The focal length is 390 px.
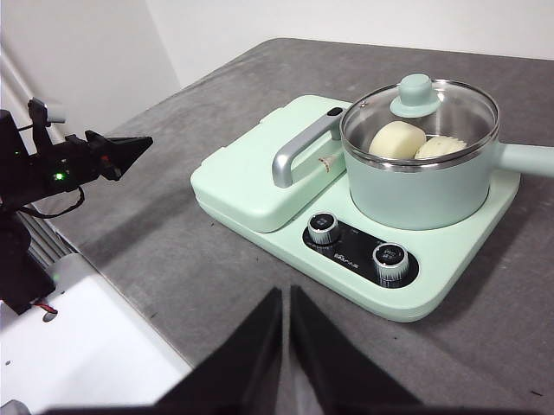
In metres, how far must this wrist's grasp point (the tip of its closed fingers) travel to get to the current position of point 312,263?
0.292

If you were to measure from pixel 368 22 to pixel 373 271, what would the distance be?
728 mm

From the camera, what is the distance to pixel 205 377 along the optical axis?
7.4cm

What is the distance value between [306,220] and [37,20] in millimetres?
1303

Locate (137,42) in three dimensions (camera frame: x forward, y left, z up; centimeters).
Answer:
(150.6, 56.3, 62.9)

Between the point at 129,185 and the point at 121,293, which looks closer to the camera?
the point at 121,293

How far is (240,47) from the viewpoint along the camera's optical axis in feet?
4.186

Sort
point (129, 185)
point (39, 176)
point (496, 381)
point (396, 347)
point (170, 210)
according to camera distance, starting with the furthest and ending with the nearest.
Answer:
point (129, 185), point (170, 210), point (39, 176), point (396, 347), point (496, 381)

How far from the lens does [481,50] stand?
2.555 feet

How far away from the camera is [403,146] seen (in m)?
0.420

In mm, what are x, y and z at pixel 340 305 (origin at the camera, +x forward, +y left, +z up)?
(428, -62, -109)

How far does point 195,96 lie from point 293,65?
0.826ft

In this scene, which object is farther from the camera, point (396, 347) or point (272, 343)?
point (396, 347)

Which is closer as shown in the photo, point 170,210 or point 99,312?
point 99,312

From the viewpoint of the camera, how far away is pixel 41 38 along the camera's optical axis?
1287 mm

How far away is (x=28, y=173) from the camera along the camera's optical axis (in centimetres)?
44.4

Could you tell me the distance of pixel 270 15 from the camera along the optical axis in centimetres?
110.5

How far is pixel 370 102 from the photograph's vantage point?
449mm

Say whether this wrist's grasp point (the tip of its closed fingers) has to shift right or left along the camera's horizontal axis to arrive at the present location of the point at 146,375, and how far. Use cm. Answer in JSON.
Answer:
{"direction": "left", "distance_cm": 14.8}

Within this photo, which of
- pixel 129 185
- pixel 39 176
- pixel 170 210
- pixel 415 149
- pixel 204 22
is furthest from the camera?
pixel 204 22

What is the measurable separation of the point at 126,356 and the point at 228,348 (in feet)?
1.382

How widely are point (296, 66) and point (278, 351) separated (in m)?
0.920

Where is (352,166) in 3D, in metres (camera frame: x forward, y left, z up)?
(0.414, -0.073, 0.043)

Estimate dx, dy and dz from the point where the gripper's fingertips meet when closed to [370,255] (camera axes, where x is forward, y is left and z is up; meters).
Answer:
(0.275, -0.087, -0.021)

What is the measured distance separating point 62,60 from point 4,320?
3.686 ft

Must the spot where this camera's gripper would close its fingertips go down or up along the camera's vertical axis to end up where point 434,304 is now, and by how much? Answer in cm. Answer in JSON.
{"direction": "down", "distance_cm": 6.1}

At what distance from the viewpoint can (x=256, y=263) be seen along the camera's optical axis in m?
0.502
